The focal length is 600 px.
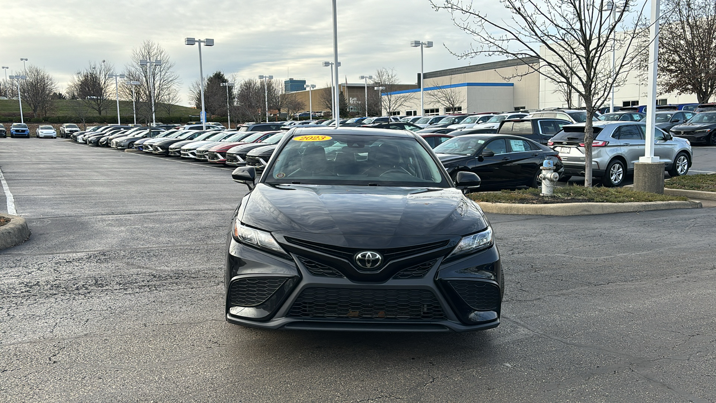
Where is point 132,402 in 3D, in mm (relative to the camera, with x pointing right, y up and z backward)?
(-1252, -1113, -3320)

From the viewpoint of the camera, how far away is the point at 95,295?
539cm

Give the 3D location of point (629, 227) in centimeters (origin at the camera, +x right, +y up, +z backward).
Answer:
(423, -40, -933)

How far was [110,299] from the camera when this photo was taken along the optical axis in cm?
527

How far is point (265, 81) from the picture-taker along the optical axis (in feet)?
262

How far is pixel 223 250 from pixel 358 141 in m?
2.64

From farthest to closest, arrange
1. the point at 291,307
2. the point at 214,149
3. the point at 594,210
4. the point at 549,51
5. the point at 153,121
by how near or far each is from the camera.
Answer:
the point at 549,51 > the point at 153,121 > the point at 214,149 > the point at 594,210 > the point at 291,307

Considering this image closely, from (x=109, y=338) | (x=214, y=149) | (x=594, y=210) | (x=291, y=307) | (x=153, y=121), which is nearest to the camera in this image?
(x=291, y=307)

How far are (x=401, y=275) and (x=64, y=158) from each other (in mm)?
28651

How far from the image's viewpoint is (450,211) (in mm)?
4203

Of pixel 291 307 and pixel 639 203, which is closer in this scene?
pixel 291 307

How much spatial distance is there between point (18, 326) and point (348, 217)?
2.73m

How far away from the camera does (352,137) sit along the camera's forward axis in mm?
5727

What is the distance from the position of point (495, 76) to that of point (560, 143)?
205 feet

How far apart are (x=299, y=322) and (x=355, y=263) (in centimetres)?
50

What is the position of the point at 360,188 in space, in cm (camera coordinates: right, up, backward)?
(2, 11, -478)

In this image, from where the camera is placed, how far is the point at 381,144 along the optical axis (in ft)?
18.6

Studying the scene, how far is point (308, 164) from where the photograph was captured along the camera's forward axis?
533 cm

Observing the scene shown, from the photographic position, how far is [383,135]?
5.92 meters

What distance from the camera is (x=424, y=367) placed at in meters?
3.84

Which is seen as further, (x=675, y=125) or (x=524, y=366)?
(x=675, y=125)

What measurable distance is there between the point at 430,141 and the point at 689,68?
102 ft

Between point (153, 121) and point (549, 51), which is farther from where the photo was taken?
point (549, 51)
